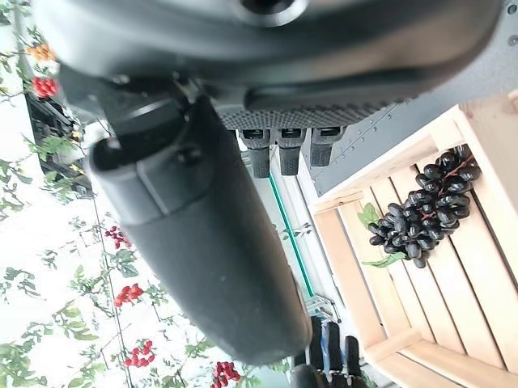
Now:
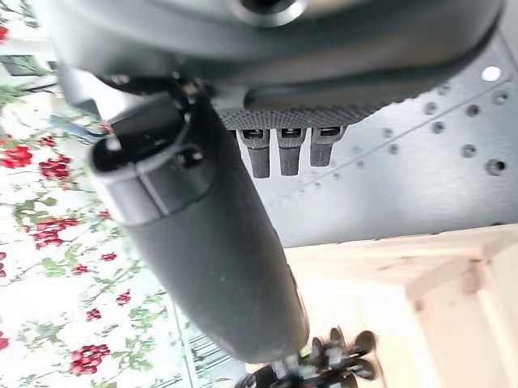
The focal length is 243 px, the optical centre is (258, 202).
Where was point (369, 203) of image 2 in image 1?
[451, 92]
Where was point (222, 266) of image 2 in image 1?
on the gripper
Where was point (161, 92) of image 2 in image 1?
on the gripper
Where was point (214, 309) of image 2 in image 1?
on the gripper
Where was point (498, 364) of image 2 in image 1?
out of view
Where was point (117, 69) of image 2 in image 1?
on the gripper
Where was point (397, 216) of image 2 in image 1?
[478, 92]
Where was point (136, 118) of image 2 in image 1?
on the gripper
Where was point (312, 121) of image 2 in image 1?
on the gripper
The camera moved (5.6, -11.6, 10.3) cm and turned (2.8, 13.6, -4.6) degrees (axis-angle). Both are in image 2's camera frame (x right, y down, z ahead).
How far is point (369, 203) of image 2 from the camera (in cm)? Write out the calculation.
Match in image 1: (451, 92)
Lens distortion: small
With the camera's turn undone = (451, 92) rotated by (-2.8, -13.6, 4.6) degrees = (374, 131)
Disparity in y = 131 - 203 = -72 px
Pixels from centre = 131 - 202 = -71 px
Depth = (focal length * move down - pixels from centre * move ahead) / disparity = (243 * (-11.6) - (-71) * 10.3) / (-72) = (-2818.8 - (-731.3)) / (-72) = -2087.5 / (-72) = 29.0 cm
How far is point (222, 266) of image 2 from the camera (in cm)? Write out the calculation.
Match in image 1: it moves with the camera, so can't triangulate
Depth by eye: about 6.6 cm
